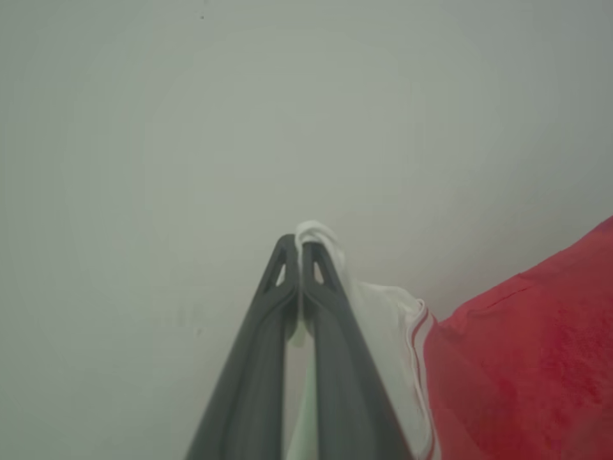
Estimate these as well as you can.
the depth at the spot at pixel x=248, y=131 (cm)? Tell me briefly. The distance from the camera to the spot at pixel x=248, y=131 is 29.5 centimeters.
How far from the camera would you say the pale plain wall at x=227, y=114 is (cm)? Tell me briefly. The distance between the lens and the pale plain wall at x=227, y=114 is 28.6 centimeters.
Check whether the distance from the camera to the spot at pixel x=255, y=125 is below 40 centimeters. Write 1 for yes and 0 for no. 1
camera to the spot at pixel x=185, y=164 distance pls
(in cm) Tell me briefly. The estimated depth of the spot at pixel x=185, y=164 from the camera is 28.6 centimeters.
